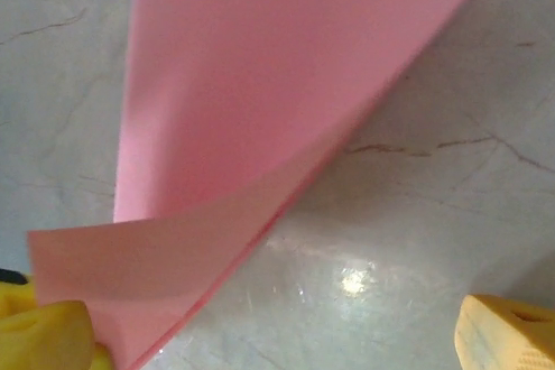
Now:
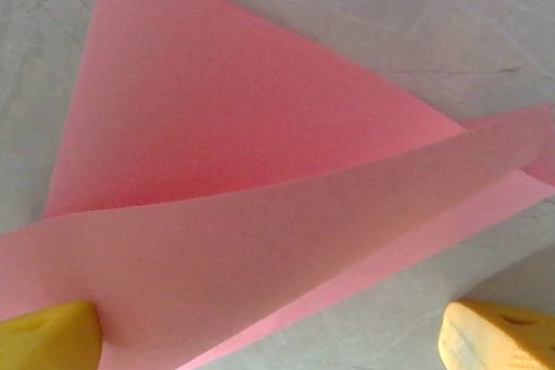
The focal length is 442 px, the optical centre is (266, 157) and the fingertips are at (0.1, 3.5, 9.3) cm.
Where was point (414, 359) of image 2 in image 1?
[431, 339]
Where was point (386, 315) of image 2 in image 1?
[407, 288]
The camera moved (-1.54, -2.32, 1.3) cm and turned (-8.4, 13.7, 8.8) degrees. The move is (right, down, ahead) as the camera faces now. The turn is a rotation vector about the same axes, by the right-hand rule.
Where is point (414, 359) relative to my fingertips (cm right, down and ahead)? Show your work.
Same point in image 1: (431, 339)
Lens distortion: small
Corrected for the turn = (431, 339) rotated by (8.4, -13.7, -8.8) degrees = (332, 242)
Shift in y = 242 − 359 = -117 px
Pixels from centre = 242 − 157 = 85 px
Depth = (focal length × move down − pixels from centre × move ahead) ÷ shift = (442 × (-2.32) − 85 × 1.3) ÷ (-117) = (-1025.44 − 110.5) ÷ (-117) = -1135.94 ÷ (-117) = 9.7 cm
Right of the camera = (x − centre x) × depth ÷ focal length = (414 − 266) × 9.7 ÷ 442 = 3.2 cm
Down from the camera = (y − centre y) × depth ÷ focal length = (359 − 157) × 9.7 ÷ 442 = 4.4 cm
From the fingertips = (right, down, depth) − fingertips = (3.2, 4.4, 9.7) − (0.1, 3.5, 9.3) = (3.1, 0.9, 0.4) cm
Between the fingers? maybe
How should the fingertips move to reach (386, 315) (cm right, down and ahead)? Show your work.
Same point in image 1: (407, 288)
Lens distortion: small
Corrected for the turn = (407, 288) rotated by (8.4, -13.7, -8.8) degrees = (307, 202)
Shift in y = 202 − 315 = -113 px
Pixels from centre = 202 − 157 = 45 px
Depth = (focal length × move down − pixels from centre × move ahead) ÷ shift = (442 × (-2.32) − 45 × 1.3) ÷ (-113) = (-1025.44 − 58.5) ÷ (-113) = -1083.94 ÷ (-113) = 9.6 cm
Right of the camera = (x − centre x) × depth ÷ focal length = (386 − 266) × 9.6 ÷ 442 = 2.6 cm
Down from the camera = (y − centre y) × depth ÷ focal length = (315 − 157) × 9.6 ÷ 442 = 3.4 cm
From the fingertips = (right, down, depth) − fingertips = (2.6, 3.4, 9.6) − (0.1, 3.5, 9.3) = (2.5, -0.1, 0.3) cm
Between the fingers? maybe
